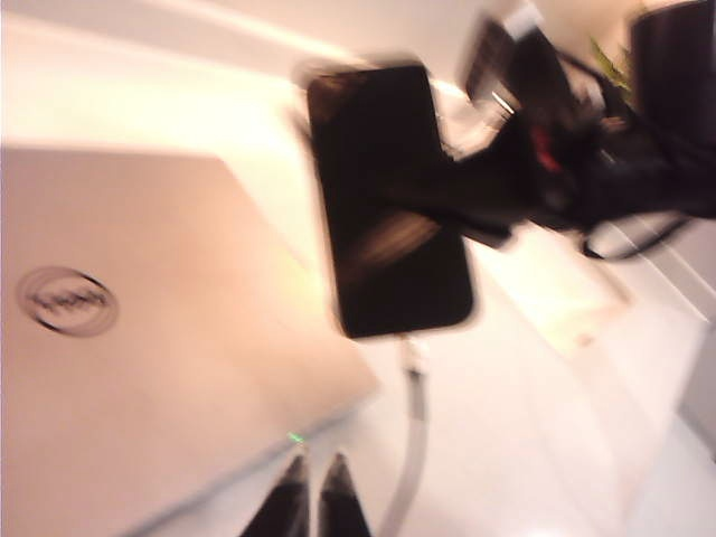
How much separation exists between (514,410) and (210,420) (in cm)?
29.7

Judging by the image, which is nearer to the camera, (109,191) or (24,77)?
(109,191)

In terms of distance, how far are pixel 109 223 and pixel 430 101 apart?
0.203 m

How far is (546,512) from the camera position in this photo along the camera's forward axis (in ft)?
1.303

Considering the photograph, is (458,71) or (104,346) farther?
(458,71)

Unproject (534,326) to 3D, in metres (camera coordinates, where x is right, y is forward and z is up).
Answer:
(0.197, 0.602, -0.067)

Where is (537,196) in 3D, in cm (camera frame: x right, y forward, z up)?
(8.6, 25.7, 3.7)

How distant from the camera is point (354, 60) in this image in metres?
0.695

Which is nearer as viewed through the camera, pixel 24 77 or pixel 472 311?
pixel 472 311

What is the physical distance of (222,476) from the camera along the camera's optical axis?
24.7cm

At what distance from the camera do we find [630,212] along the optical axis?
0.906ft

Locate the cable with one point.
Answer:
[414, 430]

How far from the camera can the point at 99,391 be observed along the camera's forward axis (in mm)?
239

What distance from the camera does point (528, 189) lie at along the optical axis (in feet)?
0.859

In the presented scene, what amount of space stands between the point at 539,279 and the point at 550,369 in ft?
0.637

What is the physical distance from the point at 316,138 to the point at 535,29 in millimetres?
149

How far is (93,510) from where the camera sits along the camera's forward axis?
0.207m

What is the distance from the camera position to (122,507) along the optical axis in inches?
8.44
